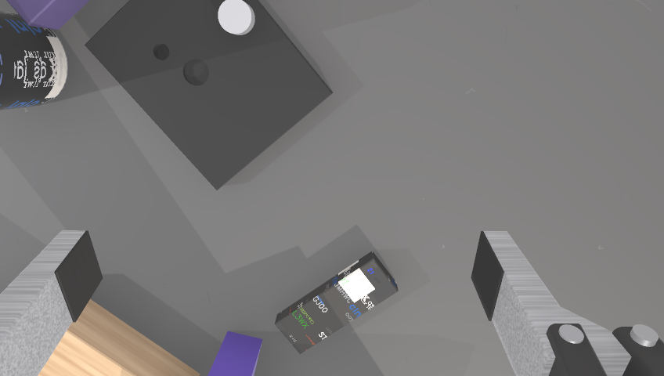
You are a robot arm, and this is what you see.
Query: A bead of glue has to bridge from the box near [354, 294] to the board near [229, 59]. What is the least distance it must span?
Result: approx. 9 cm
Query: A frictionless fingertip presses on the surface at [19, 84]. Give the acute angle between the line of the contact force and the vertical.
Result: approx. 90 deg
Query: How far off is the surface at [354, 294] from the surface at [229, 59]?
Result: approx. 16 cm
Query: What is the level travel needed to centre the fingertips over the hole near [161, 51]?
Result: approx. 11 cm
